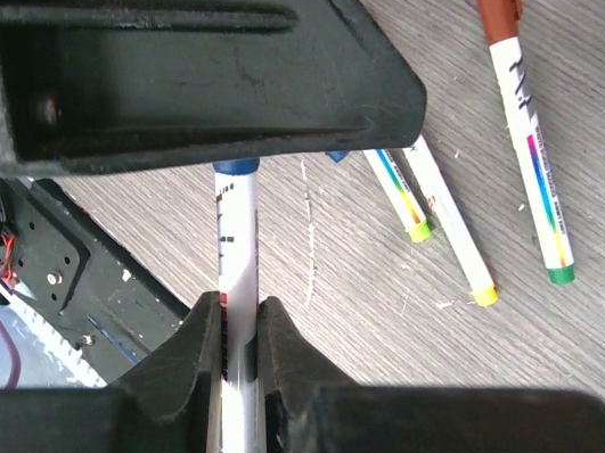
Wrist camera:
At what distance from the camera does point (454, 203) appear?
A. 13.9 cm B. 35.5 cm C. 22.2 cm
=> C
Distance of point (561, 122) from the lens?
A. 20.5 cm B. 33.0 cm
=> A
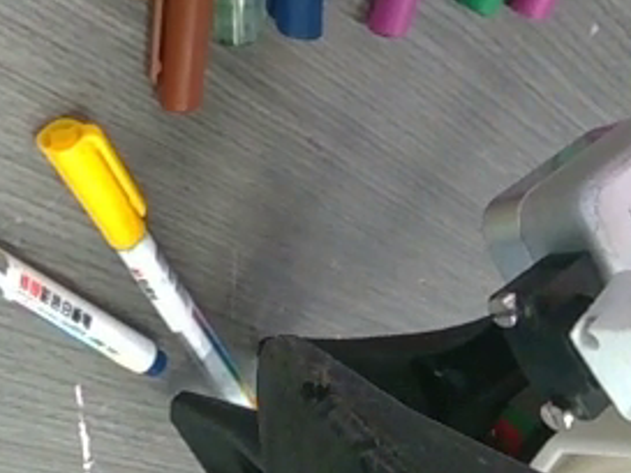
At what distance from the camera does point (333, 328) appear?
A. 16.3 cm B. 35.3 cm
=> B
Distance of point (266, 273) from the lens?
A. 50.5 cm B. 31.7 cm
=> B
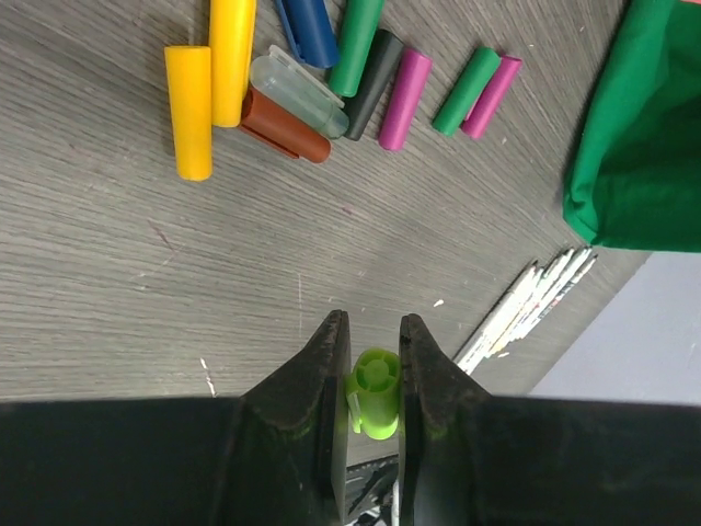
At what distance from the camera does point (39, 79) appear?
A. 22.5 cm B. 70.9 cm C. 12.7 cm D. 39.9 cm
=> C
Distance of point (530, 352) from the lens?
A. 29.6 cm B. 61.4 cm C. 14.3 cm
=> B
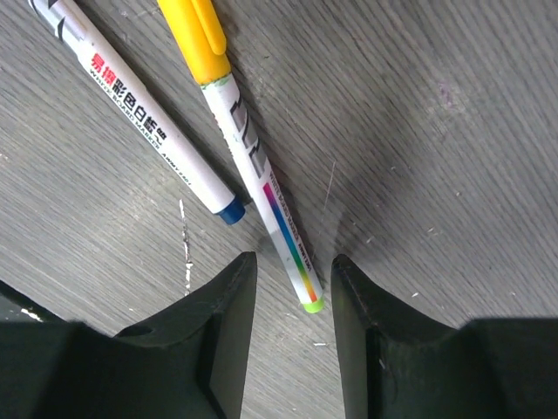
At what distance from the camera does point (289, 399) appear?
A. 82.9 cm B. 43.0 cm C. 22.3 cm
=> C
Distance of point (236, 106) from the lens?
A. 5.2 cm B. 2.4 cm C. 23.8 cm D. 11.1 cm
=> D
